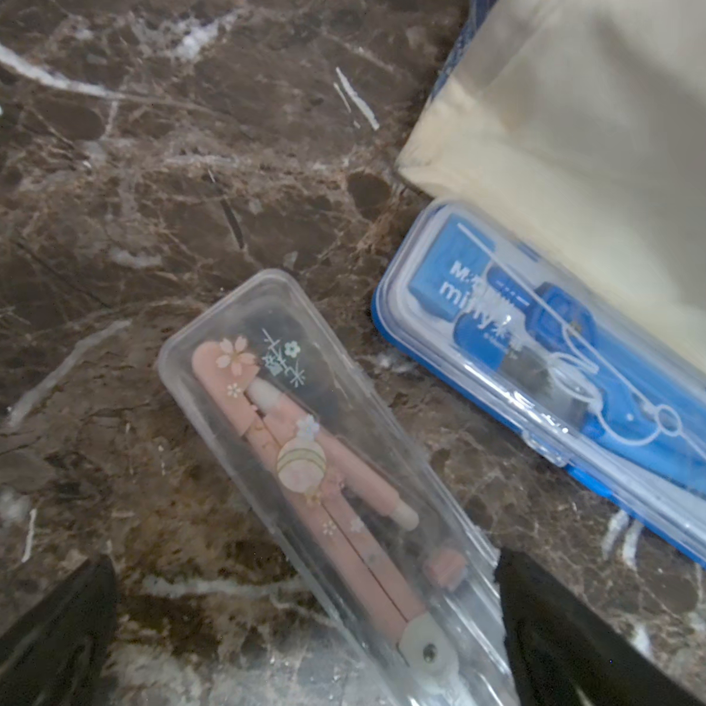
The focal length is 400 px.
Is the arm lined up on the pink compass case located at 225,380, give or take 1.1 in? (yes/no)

No

